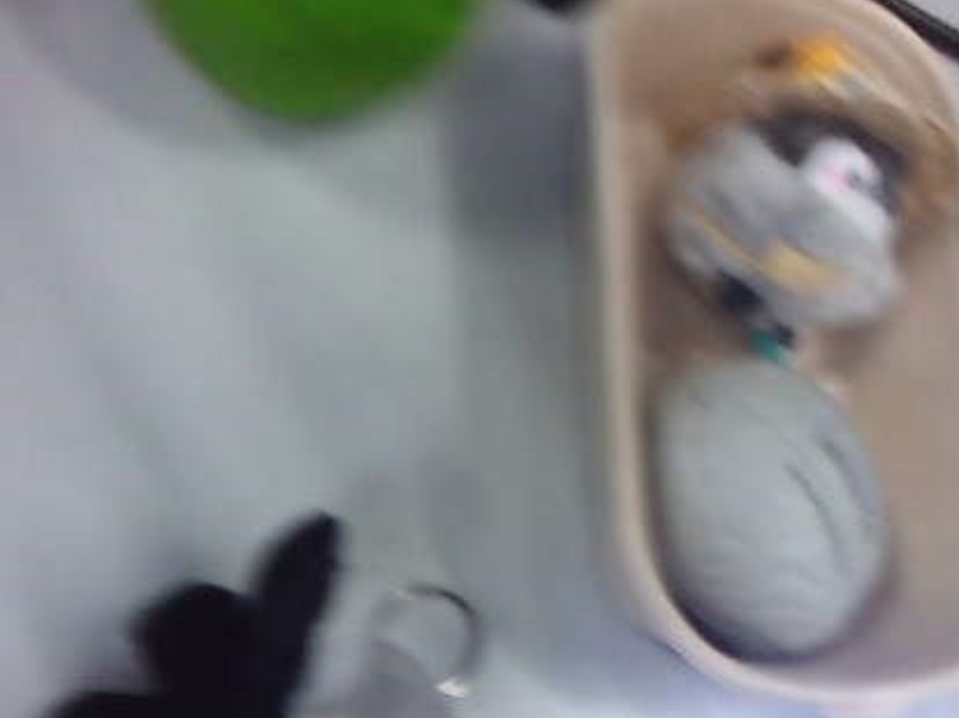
Q1. Determine whether the foam brain ball at (765, 482) is narrower than 4 inches. Return a boolean.
A1. True

Q2. Estimate the distance from the camera to the foam brain ball at (765, 482).
A2. 9.1 inches

